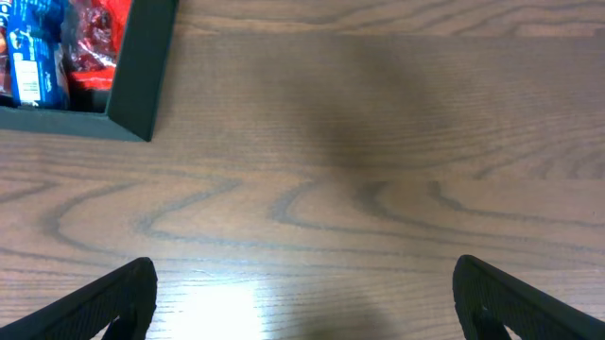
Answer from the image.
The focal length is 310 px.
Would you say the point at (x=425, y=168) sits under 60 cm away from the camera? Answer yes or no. yes
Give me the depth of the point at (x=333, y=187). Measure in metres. 0.331
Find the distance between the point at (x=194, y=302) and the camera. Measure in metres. 0.303
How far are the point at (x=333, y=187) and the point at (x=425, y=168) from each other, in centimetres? 10.6
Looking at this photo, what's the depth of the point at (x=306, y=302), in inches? 12.1
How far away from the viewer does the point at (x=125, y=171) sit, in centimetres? 32.7
